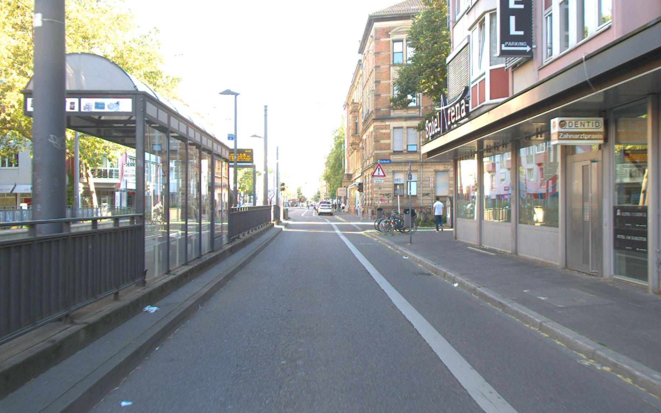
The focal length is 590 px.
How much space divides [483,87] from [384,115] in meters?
34.6

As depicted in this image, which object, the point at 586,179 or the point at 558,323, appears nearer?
the point at 558,323

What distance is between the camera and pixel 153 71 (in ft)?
144

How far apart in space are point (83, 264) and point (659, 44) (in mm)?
7102

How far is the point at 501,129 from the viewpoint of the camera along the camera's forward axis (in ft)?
45.0

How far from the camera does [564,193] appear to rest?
40.7 feet

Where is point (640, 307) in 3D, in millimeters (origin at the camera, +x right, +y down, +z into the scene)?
(4235, 1322, 8001)

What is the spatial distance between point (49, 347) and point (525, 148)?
13.4 metres

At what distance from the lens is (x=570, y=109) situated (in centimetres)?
1051

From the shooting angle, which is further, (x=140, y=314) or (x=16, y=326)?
(x=140, y=314)

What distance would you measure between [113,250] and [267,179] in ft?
103

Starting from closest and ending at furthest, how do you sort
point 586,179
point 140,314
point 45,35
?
point 45,35 → point 140,314 → point 586,179

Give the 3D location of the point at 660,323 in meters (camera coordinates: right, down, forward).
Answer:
(4.01, 1.35, 7.12)

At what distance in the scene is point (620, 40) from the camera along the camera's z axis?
318 inches

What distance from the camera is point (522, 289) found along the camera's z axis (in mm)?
10139

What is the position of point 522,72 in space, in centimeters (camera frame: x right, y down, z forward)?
(495, -330, 1502)

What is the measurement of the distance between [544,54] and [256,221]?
46.9 feet

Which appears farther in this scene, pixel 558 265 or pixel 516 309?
pixel 558 265

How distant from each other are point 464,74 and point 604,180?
999 centimetres

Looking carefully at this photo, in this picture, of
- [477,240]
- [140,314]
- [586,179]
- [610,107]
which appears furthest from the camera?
[477,240]

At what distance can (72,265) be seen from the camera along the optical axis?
559 centimetres

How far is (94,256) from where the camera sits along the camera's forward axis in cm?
614

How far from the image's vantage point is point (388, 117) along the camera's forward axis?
5110 centimetres
